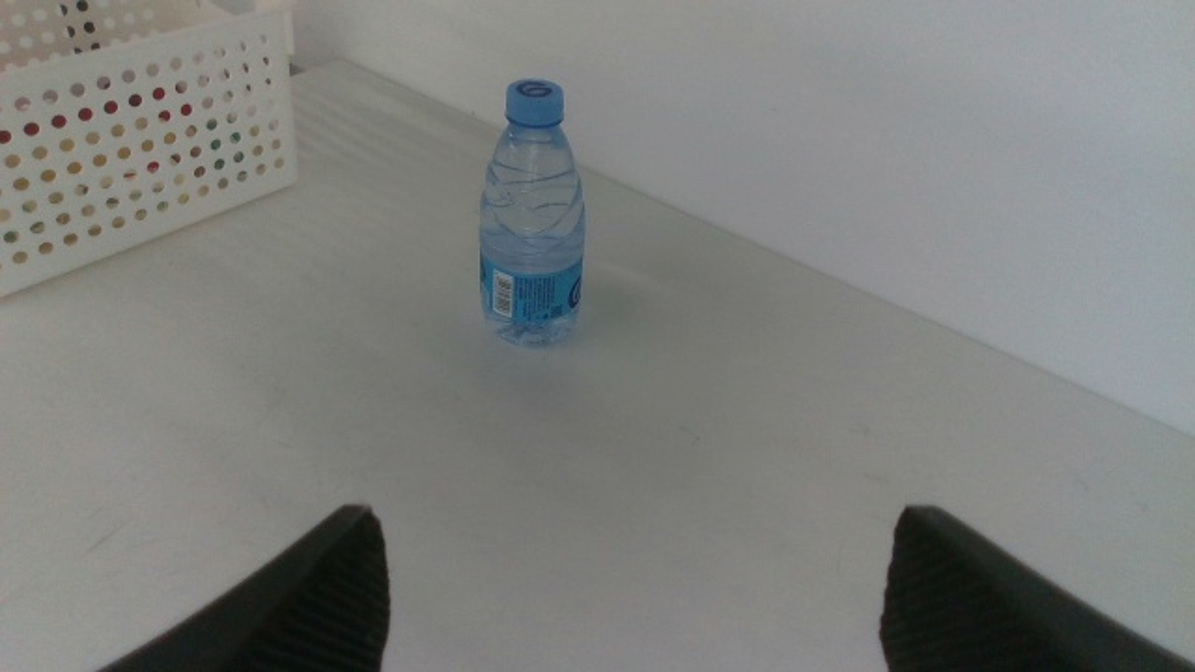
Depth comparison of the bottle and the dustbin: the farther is the dustbin.
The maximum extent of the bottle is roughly 164 millimeters.
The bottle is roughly 62 millimeters across.
